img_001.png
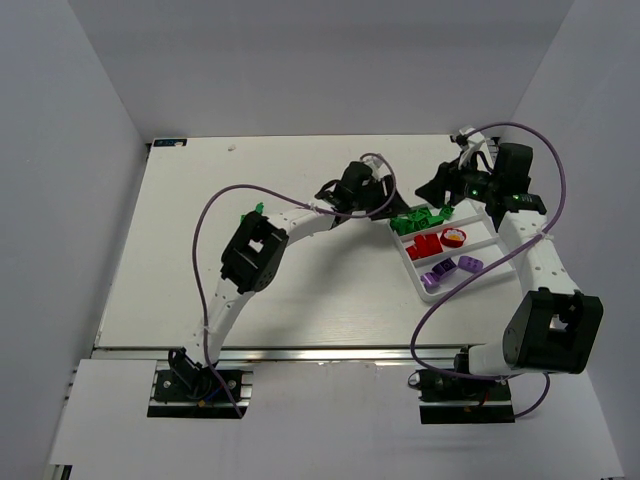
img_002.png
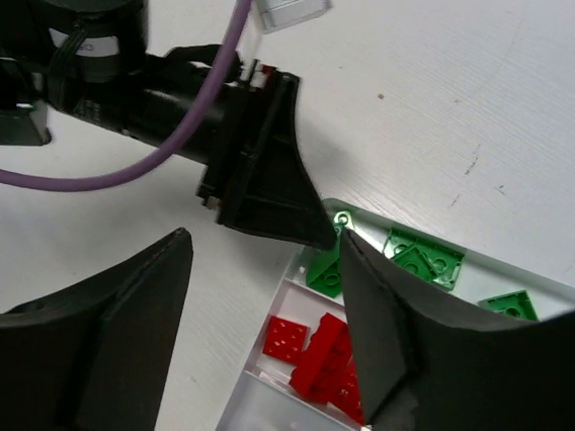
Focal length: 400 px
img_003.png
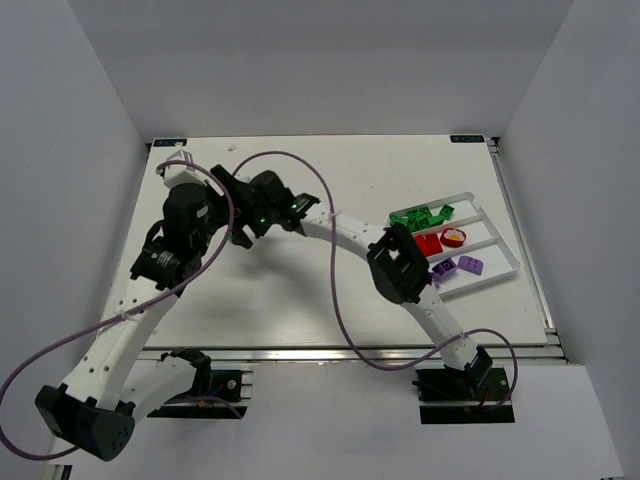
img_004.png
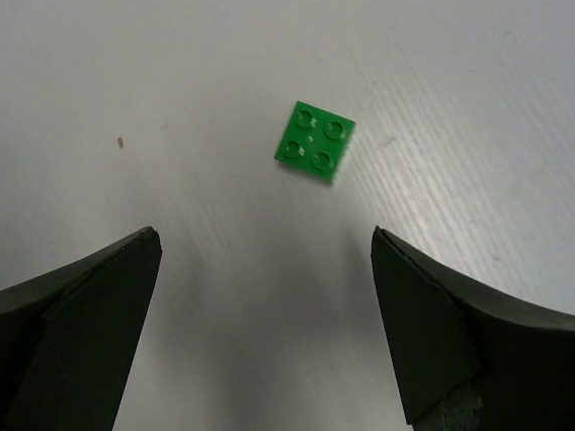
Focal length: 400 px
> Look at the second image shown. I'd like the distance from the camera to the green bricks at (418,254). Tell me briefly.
333 millimetres.
